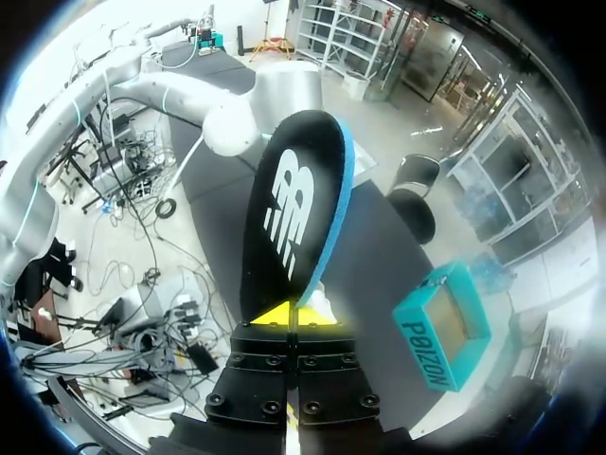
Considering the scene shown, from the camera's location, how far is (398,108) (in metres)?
2.870

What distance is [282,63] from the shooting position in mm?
212

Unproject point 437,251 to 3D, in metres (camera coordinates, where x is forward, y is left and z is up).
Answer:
(1.647, -1.431, -0.221)

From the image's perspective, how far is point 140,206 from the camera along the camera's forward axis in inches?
54.26

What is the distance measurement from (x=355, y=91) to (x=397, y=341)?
10.809 feet

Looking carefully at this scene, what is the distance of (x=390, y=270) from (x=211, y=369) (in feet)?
3.648

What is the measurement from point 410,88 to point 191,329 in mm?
6405

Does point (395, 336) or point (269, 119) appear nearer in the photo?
point (269, 119)

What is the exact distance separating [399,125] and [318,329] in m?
3.413

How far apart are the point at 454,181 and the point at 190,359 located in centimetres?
352.8

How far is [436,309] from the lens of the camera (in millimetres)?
577

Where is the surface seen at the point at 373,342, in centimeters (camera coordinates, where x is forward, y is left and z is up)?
(52.1, -24.2, -35.3)

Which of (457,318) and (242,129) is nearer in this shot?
(242,129)

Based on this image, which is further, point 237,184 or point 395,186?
point 395,186

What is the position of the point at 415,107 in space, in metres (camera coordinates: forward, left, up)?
(3.121, -2.537, 2.606)

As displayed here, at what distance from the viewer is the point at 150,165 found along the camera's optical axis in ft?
4.856

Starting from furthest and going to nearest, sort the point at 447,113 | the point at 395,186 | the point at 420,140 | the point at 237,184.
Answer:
the point at 447,113, the point at 420,140, the point at 395,186, the point at 237,184

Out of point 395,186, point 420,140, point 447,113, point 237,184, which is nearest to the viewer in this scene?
point 237,184

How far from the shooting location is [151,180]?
148.5 cm

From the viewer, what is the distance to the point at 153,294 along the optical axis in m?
0.994

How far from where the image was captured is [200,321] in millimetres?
1020

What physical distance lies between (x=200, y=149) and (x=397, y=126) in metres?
2.957

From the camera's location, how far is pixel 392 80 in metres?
2.453
